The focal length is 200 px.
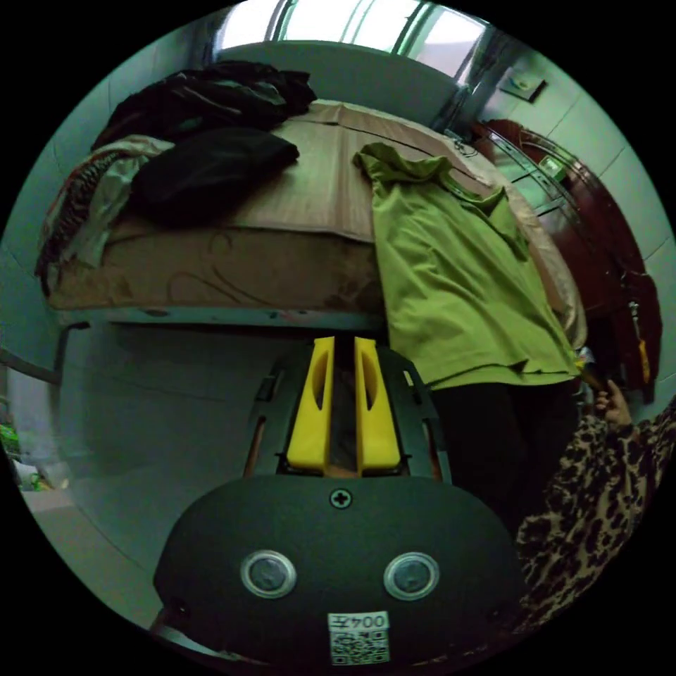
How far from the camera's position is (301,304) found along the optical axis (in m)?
0.427

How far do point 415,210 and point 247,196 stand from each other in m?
0.431

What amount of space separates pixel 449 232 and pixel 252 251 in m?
0.480

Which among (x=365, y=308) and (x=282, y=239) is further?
(x=365, y=308)

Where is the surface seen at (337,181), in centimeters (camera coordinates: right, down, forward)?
(-1.0, -44.9, 43.6)

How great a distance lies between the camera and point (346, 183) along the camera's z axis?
441 millimetres

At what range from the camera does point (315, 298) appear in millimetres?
419

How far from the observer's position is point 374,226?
39.3 cm

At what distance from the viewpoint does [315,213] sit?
37.3cm

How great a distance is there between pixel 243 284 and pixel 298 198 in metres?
0.235

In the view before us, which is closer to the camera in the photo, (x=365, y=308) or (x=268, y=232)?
(x=268, y=232)

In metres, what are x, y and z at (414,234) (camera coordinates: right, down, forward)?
(0.169, -0.252, 0.398)

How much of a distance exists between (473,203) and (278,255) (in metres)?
0.755

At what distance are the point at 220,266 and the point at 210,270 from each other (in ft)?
0.084

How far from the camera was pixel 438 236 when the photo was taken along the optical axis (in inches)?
16.27

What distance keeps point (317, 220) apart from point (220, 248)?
0.203m

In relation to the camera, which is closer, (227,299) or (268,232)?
(268,232)

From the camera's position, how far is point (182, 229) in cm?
27.4

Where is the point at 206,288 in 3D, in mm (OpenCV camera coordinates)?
(-292, -121, 361)

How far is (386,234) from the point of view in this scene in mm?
385

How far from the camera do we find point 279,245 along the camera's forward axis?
337 millimetres
